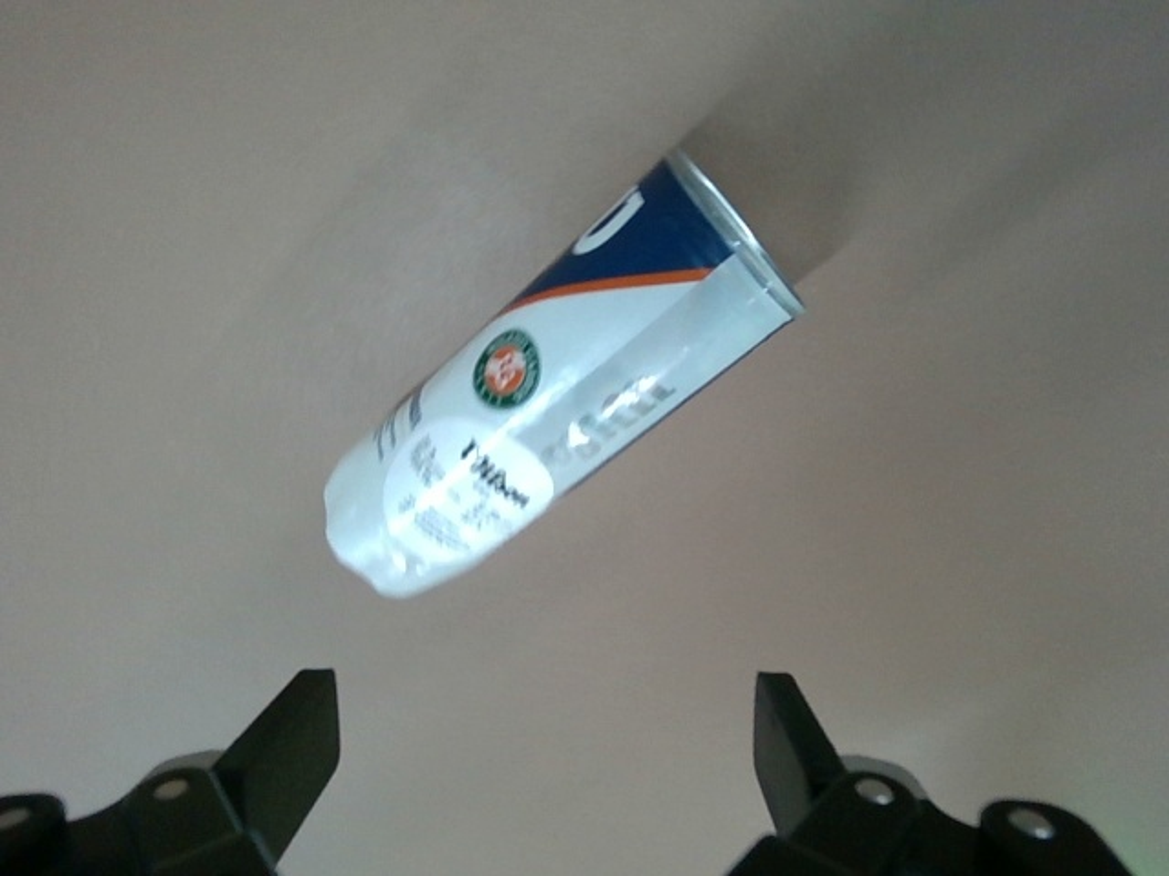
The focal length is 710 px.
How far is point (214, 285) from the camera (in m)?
0.313
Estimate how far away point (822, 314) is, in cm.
29.9
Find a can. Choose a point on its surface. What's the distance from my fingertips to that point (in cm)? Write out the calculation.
Where the fingertips would meet: at (545, 713), depth ≈ 16.4 cm
Can: at (667, 291), depth ≈ 23.7 cm
Ahead = object depth - fingertip depth = 23.7 - 16.4 = 7.3 cm
Right of the fingertips ≈ 3.6 cm
Down from the fingertips ≈ -11.4 cm
Total distance = sqrt(ahead^2 + right^2 + down^2) = sqrt(7.3^2 + 3.6^2 + (-11.4)^2) = 14.0 cm
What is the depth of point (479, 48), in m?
0.263
